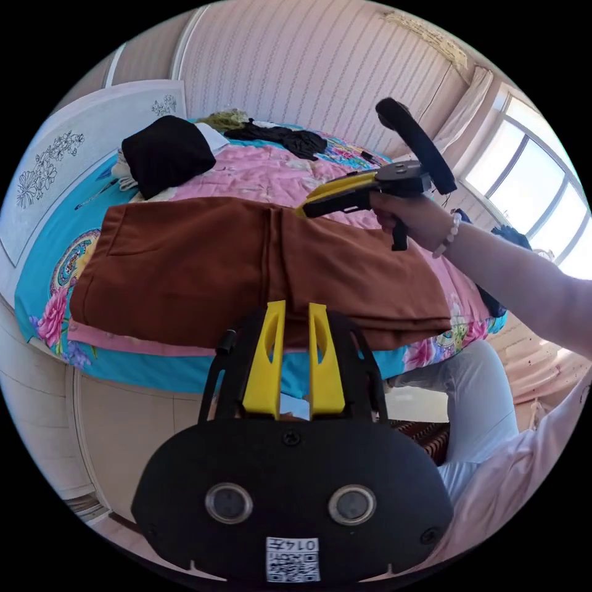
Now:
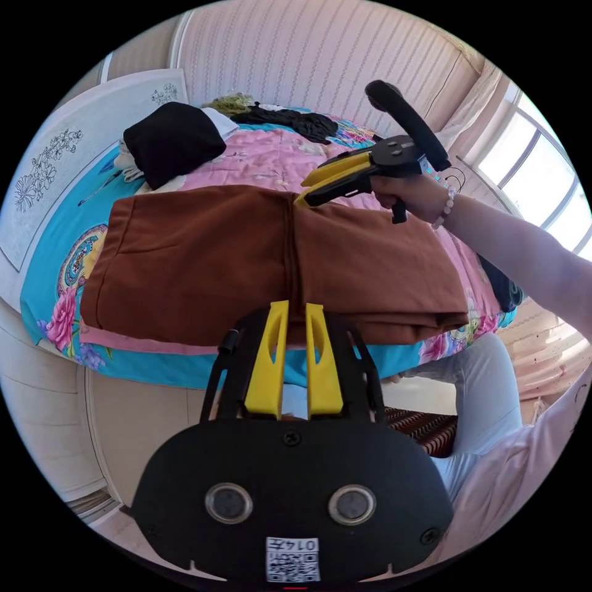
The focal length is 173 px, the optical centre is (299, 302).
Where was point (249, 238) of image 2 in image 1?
[228, 246]
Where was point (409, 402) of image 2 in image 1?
[401, 413]
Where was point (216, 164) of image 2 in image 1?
[205, 178]
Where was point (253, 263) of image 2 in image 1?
[230, 269]
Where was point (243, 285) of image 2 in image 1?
[219, 288]
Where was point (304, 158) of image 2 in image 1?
[290, 173]
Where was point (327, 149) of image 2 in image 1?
[313, 165]
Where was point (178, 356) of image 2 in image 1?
[158, 358]
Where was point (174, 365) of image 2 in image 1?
[155, 367]
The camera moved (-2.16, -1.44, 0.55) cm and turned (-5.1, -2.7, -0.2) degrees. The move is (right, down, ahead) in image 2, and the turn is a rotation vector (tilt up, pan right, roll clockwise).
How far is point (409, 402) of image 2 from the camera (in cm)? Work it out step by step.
Same point in image 1: (401, 413)
Lens distortion: too large to triangulate
Depth ~ 75.1 cm
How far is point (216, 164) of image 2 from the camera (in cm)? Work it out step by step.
Same point in image 1: (205, 178)
Lens distortion: too large to triangulate
Depth ~ 32.1 cm
